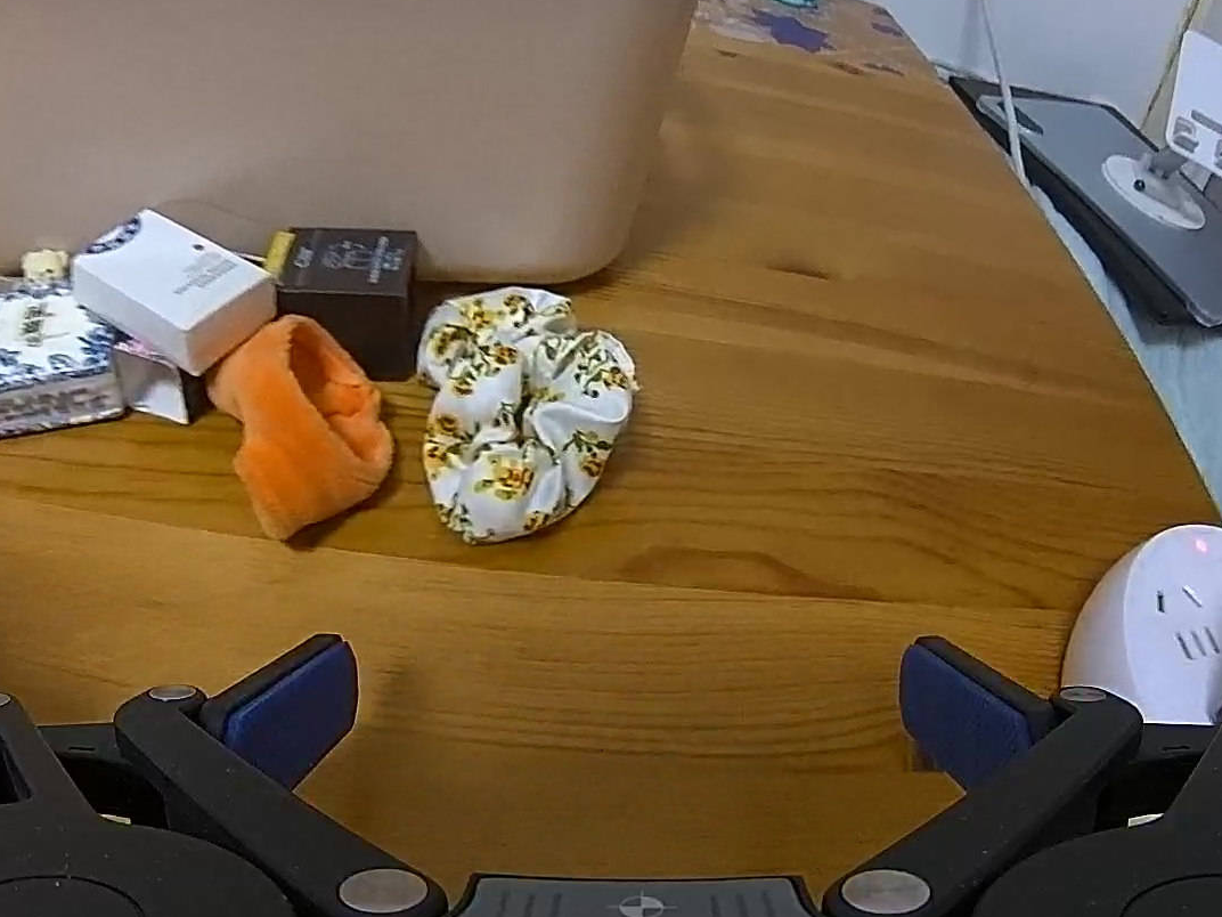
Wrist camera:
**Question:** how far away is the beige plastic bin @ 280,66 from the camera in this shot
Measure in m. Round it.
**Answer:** 0.19 metres.

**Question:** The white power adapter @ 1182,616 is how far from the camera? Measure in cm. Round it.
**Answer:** 19 centimetres.

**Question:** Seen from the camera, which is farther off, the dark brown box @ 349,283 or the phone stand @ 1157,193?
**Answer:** The phone stand.

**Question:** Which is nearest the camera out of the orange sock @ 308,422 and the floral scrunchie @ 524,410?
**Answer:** The orange sock.

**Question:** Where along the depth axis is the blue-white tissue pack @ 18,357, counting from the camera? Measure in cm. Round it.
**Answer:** 19 centimetres.

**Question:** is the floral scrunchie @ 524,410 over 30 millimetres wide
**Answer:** Yes.

